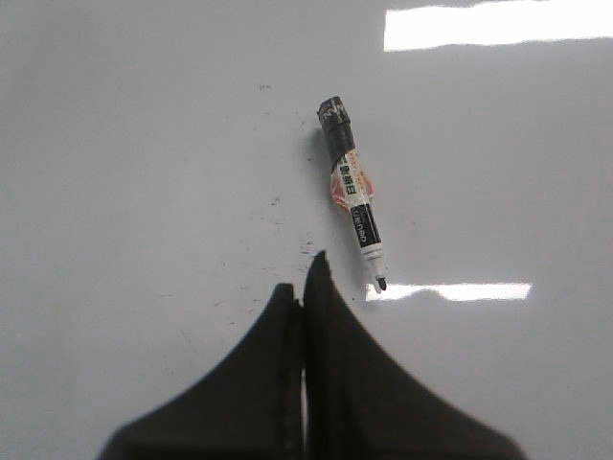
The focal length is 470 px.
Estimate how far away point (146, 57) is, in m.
0.38
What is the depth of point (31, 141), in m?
0.37
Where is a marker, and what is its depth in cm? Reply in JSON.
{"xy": [350, 186], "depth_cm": 32.0}
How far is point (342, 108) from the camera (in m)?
0.33
